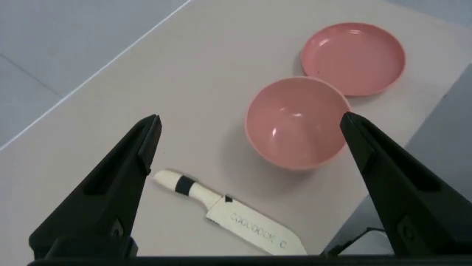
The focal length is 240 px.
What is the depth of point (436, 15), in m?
0.467
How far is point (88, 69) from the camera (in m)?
0.578
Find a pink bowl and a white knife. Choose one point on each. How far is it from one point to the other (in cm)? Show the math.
Pink bowl: at (299, 107), depth ≈ 40.6 cm
White knife: at (261, 231), depth ≈ 34.9 cm
Gap in the image plane ≈ 19.8 cm
Depth gap = 40.6 - 34.9 = 5.7 cm
Distance = sqrt(gap in the image plane^2 + depth gap^2) = sqrt(19.8^2 + 5.7^2) = 20.6 cm
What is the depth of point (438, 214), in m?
0.071
